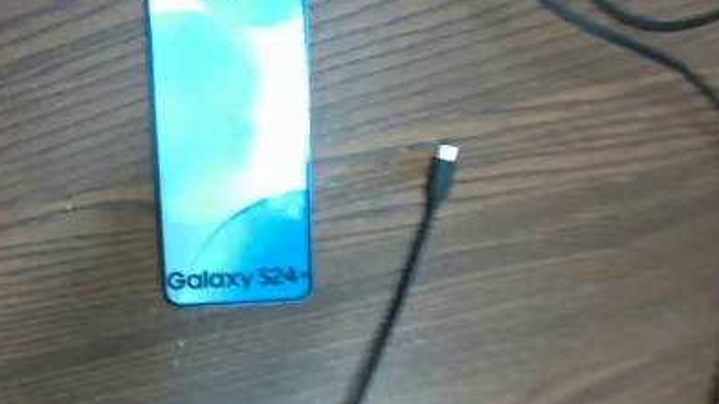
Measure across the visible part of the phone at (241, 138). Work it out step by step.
Real size ≈ 7.4 cm
Opposite edges: (154, 142), (308, 136)
Size in pixels = √((308 − 154)² + (142 − 136)²) = 154 px
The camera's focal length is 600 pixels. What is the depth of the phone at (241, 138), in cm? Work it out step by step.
Depth = focal length × real size / size in pixels = 600 × 7.4 / 154 = 28.8 cm
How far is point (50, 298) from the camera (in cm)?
29.6
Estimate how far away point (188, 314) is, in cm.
30.9
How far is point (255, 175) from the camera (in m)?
0.296
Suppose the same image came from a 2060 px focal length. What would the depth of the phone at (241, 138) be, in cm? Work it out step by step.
Depth = focal length × real size / size in pixels = 2060 × 7.4 / 154 = 99.0 cm
